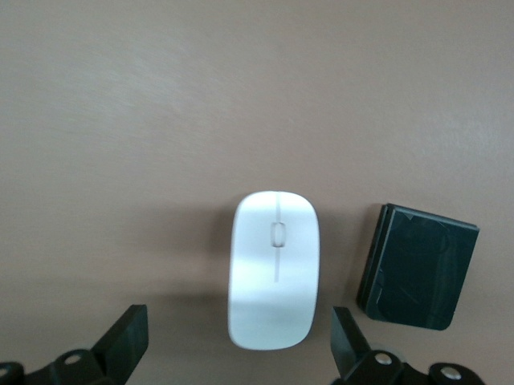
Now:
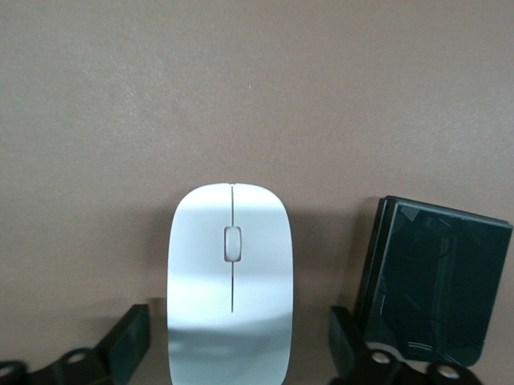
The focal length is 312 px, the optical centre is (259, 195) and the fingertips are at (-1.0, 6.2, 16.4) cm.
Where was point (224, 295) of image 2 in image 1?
[271, 273]
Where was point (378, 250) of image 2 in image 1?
[379, 243]
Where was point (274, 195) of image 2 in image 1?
[306, 200]
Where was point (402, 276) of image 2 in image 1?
[396, 263]
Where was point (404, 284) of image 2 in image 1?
[397, 269]
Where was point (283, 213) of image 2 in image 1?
[313, 214]
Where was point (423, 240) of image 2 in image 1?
[413, 237]
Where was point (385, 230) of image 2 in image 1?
[385, 228]
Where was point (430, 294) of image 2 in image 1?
[415, 278]
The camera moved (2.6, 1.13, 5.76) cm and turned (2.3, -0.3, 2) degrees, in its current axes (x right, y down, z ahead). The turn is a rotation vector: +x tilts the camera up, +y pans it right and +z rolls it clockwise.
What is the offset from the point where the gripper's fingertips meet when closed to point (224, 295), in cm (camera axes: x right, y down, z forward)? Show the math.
Match in image 1: (271, 273)
Lens distortion: small
Corrected for the turn = (271, 273) rotated by (-2.3, 0.3, -2) degrees = (276, 286)
Parallax in x = 276 - 224 = 52 px
Pixels from centre = 276 - 259 = 17 px
Depth = (focal length * move right - pixels from centre * move ahead) / parallax = (312 * 2.6 - 17 * 5.76) / 52 = (811.2 - 97.92) / 52 = 713.28 / 52 = 13.7 cm
Right of the camera = (x - centre x) * depth / focal length = (224 - 259) * 13.7 / 312 = -1.5 cm
Down from the camera = (y - centre y) * depth / focal length = (295 - 195) * 13.7 / 312 = 4.4 cm
From the fingertips = (right, down, depth) - fingertips = (-1.5, 4.4, 13.7) - (-1.0, 6.2, 16.4) = (-0.5, -1.8, -2.7) cm
Between the fingers? no
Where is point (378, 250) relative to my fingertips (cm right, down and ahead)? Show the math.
Match in image 1: (379, 243)
Lens distortion: small
Corrected for the turn = (379, 243) rotated by (-2.3, 0.3, -2) degrees = (384, 252)
Parallax in x = 384 - 378 = 6 px, too small to triangulate
Depth: about 15.9 cm
Right of the camera = (x - centre x) * depth / focal length = (378 - 259) * 15.9 / 312 = 6.1 cm
Down from the camera = (y - centre y) * depth / focal length = (250 - 195) * 15.9 / 312 = 2.8 cm
From the fingertips = (right, down, depth) - fingertips = (6.1, 2.8, 15.9) - (-1.0, 6.2, 16.4) = (7.1, -3.4, -0.5) cm
Between the fingers? no
